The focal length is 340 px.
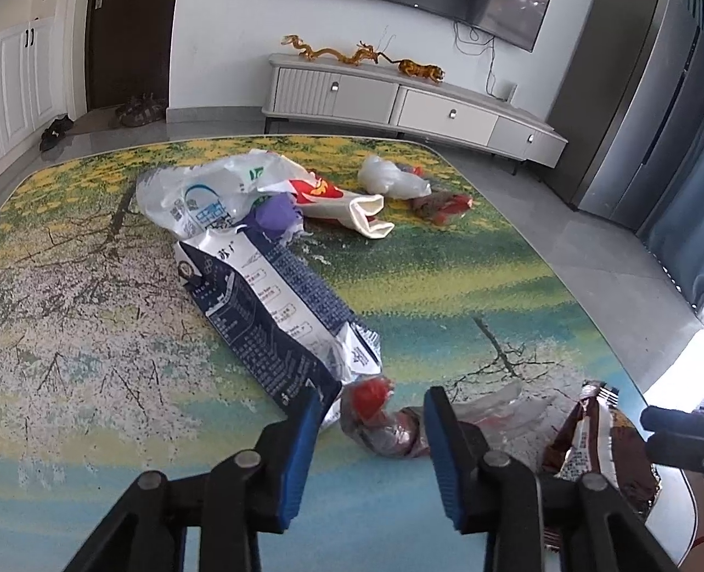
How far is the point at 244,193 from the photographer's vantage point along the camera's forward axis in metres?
0.19

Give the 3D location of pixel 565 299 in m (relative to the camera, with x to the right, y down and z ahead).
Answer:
(0.191, 0.010, 0.260)

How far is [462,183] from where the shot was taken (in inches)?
15.35

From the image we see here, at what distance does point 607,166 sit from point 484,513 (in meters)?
2.25

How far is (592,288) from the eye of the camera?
1.18m

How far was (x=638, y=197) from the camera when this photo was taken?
1.68 m

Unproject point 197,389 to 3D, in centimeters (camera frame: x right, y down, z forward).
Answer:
(-7.9, 5.1, 15.2)

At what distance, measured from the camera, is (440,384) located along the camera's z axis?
0.588 feet

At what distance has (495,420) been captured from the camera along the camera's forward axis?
0.17m

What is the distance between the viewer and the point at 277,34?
4.507 feet

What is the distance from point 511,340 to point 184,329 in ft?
0.69

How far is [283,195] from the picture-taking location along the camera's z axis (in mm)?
213

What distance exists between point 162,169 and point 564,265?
1482 mm

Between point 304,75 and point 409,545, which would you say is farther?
point 304,75

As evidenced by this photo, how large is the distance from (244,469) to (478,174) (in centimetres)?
194.6

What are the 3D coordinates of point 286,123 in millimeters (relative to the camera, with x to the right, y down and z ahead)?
(-361, -872, 1638)

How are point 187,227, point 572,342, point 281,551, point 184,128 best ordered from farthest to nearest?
point 184,128 > point 572,342 > point 187,227 > point 281,551

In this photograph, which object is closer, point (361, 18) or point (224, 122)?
point (361, 18)

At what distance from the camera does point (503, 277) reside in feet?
0.86

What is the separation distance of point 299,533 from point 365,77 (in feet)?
5.57

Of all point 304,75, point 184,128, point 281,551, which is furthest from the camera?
point 184,128

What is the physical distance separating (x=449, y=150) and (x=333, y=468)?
209.1 centimetres

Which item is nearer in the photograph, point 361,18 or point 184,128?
point 361,18
